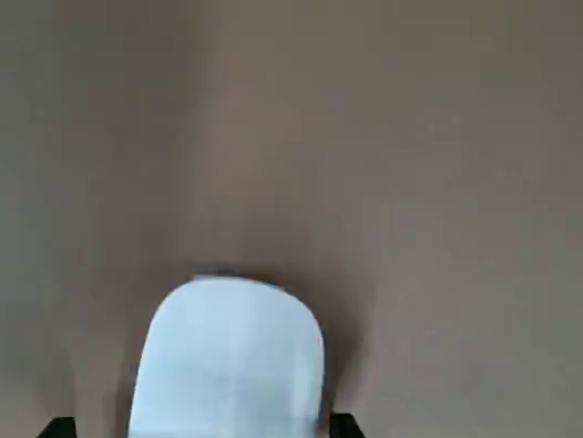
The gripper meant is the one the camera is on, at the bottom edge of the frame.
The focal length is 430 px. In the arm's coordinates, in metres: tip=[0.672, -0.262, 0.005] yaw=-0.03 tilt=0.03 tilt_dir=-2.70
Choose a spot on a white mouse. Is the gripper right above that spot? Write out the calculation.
White mouse: pixel (225, 407)
Going straight down, the gripper lands at: (207, 418)
Gap right in the picture ≈ 0.008 m
Gap up in the picture ≈ 0.014 m
Picture right, in the arm's axes = (cos(yaw), sin(yaw)) = (cos(-0.03), sin(-0.03)) = (1.000, -0.030)
Picture up, in the arm's axes = (-sin(yaw), cos(yaw)) = (0.030, 1.000)
Move = gap right * picture right + gap up * picture up = 0.008 * (1.000, -0.030) + 0.014 * (0.030, 1.000) = (0.008, 0.014) m
Target = tip + move = (0.672, -0.262) + (0.008, 0.014) = (0.680, -0.248) m
Distance to move = sqrt(0.008^2 + 0.014^2) = 0.016 m
Lined up (within 0.02 m)? 0.016 < 0.02, so yes
